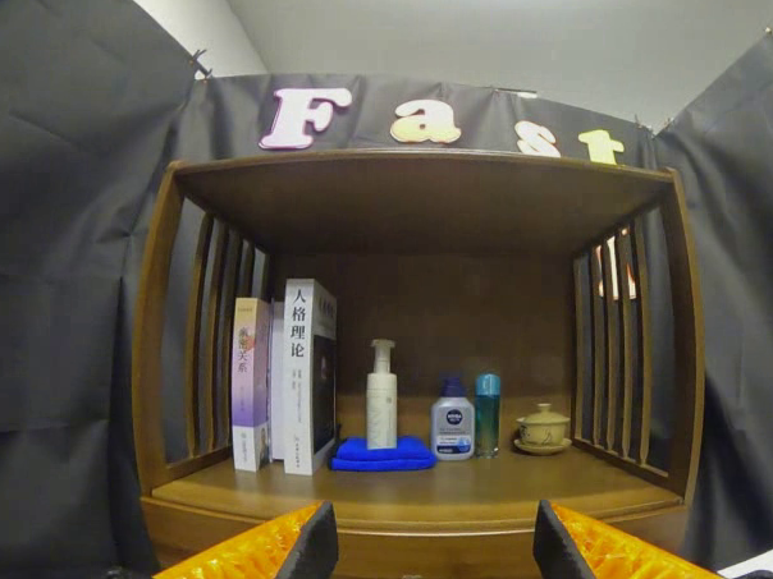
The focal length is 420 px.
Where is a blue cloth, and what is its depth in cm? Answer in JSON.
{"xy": [356, 458], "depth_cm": 50.4}
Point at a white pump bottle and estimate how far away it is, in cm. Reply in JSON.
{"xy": [379, 381], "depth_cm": 57.9}
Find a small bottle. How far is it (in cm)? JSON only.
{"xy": [486, 387], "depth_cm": 59.0}
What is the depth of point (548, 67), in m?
1.722
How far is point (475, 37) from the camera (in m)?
1.645
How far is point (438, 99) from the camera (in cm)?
137.3
